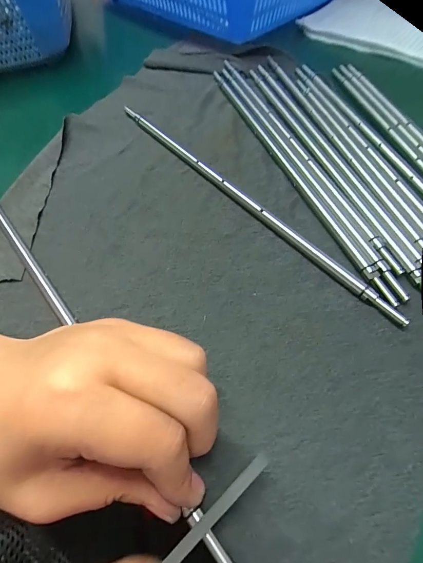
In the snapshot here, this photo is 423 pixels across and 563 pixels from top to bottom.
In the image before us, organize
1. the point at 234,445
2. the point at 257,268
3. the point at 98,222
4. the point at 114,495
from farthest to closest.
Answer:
the point at 98,222 > the point at 257,268 > the point at 234,445 > the point at 114,495

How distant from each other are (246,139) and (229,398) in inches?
8.29

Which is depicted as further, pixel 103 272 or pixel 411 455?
pixel 103 272

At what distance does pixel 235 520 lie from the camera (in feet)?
0.419

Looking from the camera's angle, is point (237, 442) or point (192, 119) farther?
point (192, 119)

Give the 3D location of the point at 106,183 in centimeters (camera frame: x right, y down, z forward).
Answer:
(-8.3, -7.7, 24.3)

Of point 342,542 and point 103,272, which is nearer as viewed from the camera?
point 342,542

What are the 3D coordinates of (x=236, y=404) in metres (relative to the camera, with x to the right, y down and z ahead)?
(0.012, 0.061, 0.152)

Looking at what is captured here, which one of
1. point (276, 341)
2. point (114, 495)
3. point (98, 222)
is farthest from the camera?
point (98, 222)

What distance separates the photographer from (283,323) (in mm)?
172

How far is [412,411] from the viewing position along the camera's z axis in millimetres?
146

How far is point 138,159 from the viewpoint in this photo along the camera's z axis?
0.255 m

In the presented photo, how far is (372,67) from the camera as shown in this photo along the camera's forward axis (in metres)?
0.320

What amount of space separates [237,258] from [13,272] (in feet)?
0.467

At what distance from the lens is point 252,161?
24.3cm

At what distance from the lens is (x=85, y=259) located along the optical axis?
0.201 m

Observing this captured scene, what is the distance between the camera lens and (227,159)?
9.83 inches

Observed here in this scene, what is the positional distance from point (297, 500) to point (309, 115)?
26.4 centimetres

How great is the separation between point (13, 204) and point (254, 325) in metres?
0.194

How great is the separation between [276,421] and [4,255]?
0.195 metres

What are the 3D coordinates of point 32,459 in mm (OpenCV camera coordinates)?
(-59, 59, 102)

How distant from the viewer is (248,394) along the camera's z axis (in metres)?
0.154

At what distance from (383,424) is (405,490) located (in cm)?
2.6
